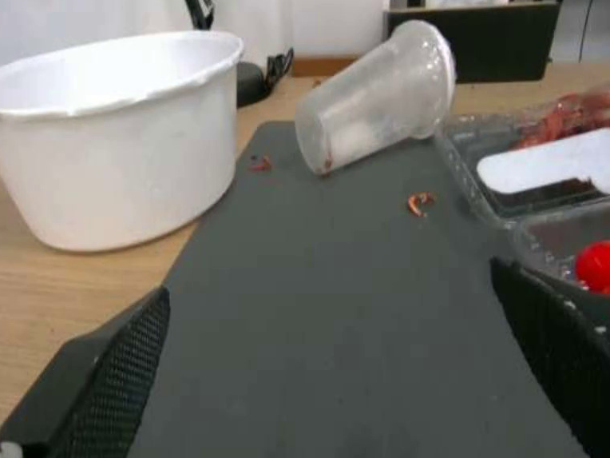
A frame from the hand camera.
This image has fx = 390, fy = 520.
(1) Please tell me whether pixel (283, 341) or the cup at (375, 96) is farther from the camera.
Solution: the cup at (375, 96)
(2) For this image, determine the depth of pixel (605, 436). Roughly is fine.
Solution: 8 centimetres
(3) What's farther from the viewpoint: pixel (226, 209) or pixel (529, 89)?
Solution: pixel (529, 89)
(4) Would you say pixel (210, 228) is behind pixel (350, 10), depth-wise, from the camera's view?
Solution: no
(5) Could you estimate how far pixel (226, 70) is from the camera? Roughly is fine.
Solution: 30 centimetres
